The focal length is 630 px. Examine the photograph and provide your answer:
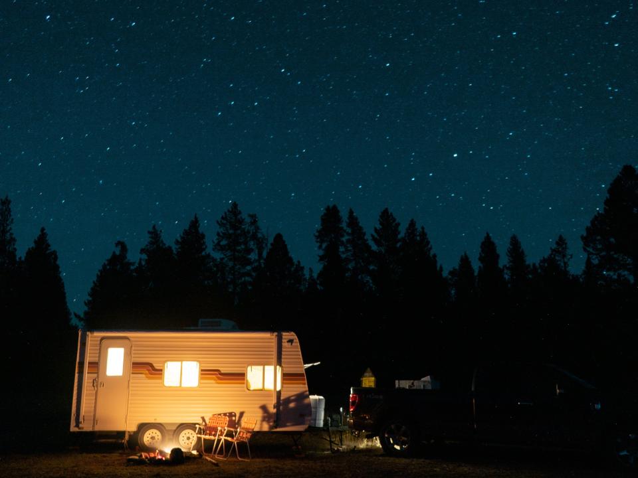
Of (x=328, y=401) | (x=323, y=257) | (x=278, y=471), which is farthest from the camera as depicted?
(x=323, y=257)

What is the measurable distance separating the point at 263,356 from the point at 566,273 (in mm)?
56644

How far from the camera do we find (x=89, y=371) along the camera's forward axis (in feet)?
40.3

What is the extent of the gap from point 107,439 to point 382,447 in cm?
532

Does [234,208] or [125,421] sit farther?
[234,208]

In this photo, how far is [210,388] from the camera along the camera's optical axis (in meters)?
12.5

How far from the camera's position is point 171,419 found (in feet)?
40.4

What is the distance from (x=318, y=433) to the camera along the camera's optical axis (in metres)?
16.5

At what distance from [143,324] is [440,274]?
23042 millimetres

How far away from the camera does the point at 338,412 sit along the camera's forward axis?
20.1 metres

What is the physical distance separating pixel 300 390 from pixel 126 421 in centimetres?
340

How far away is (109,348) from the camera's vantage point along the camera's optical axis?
12.5 m

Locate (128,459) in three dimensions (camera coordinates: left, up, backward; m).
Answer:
(3.34, -3.86, -11.05)

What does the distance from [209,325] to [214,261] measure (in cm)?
4211

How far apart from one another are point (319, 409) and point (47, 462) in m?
6.45

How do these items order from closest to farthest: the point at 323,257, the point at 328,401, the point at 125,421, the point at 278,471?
the point at 278,471, the point at 125,421, the point at 328,401, the point at 323,257

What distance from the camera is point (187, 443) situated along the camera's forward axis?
12367 mm

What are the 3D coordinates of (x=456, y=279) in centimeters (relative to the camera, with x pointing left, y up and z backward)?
(-1392, -414, -6397)

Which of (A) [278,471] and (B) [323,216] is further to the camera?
(B) [323,216]

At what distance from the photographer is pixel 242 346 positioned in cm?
1270

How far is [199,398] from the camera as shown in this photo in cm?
1245

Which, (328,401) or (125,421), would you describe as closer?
(125,421)

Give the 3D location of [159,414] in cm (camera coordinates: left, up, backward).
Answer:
(310, -343, -1230)
